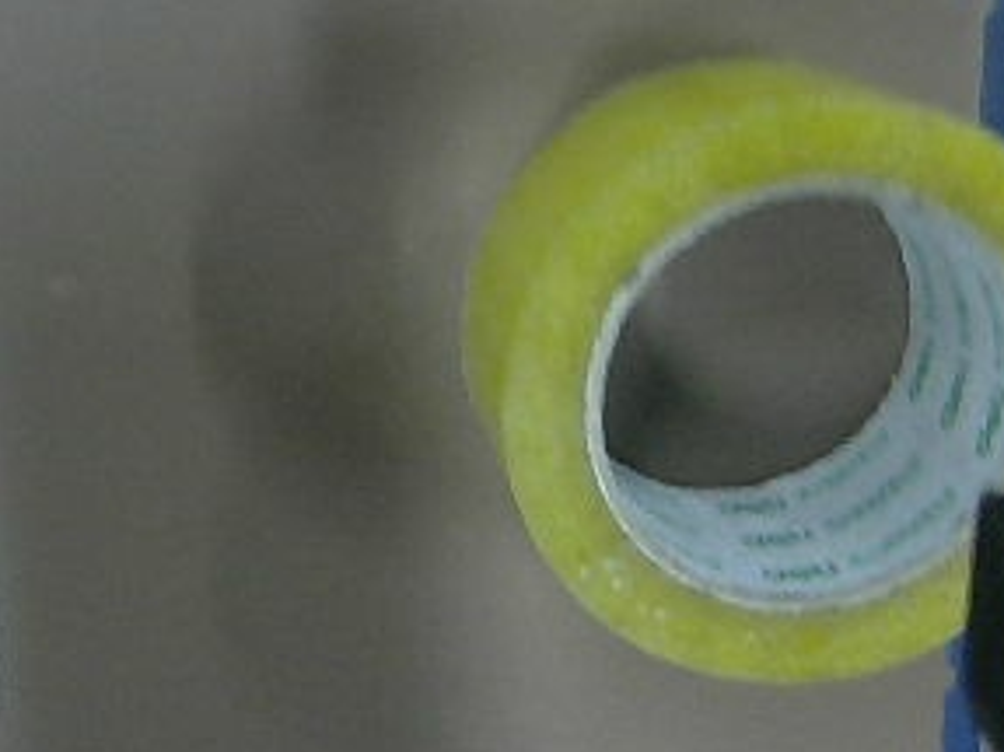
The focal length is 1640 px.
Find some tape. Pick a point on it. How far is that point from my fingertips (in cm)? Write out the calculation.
Where the fingertips would meet: pixel (475, 542), depth ≈ 15.9 cm
Tape: pixel (823, 571), depth ≈ 31.1 cm
Ahead = object depth - fingertip depth = 31.1 - 15.9 = 15.2 cm
Right of the fingertips ≈ 7.7 cm
Down from the fingertips ≈ 4.3 cm
Distance = √(ahead² + right² + down²) = √(15.2² + 7.7² + 4.3²) = 17.6 cm
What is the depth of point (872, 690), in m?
0.36
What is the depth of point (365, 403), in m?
0.33
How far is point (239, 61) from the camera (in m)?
0.32
